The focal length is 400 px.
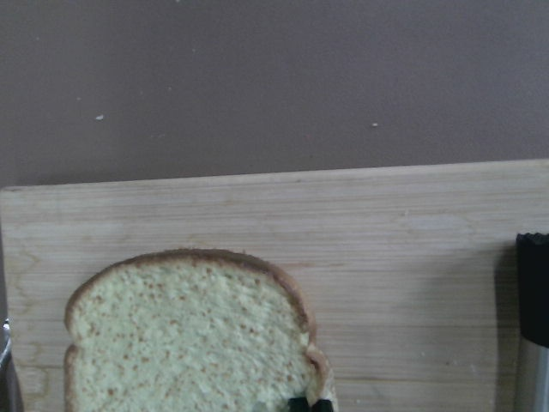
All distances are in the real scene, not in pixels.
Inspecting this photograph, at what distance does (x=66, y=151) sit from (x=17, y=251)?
54mm

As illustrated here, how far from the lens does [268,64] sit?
0.599 ft

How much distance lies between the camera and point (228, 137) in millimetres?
187

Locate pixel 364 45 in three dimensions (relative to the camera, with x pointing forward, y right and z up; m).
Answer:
(0.175, 0.039, 0.070)

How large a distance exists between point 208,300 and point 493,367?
0.11 m

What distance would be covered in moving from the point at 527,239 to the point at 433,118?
63 mm

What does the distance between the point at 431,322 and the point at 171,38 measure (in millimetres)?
172

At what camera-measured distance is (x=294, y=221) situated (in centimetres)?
16.6

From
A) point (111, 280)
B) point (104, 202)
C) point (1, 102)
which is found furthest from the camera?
point (1, 102)

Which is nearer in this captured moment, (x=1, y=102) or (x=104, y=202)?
(x=104, y=202)

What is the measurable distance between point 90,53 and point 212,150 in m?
0.08

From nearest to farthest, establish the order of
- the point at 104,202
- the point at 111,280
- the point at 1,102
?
the point at 111,280, the point at 104,202, the point at 1,102

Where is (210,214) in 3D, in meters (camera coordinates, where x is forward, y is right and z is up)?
(0.172, -0.028, -0.004)

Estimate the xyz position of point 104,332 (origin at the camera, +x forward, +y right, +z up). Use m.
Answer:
(0.161, -0.070, -0.052)

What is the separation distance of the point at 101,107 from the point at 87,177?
0.117 ft

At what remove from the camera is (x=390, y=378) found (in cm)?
16.1

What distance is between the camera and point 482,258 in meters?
0.15

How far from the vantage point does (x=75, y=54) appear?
19.9 centimetres

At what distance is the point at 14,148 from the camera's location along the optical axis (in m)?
0.21

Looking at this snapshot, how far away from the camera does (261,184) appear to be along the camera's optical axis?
0.17 meters

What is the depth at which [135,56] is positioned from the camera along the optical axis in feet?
0.64

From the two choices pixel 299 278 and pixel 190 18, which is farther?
pixel 190 18

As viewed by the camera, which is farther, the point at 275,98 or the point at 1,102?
the point at 1,102
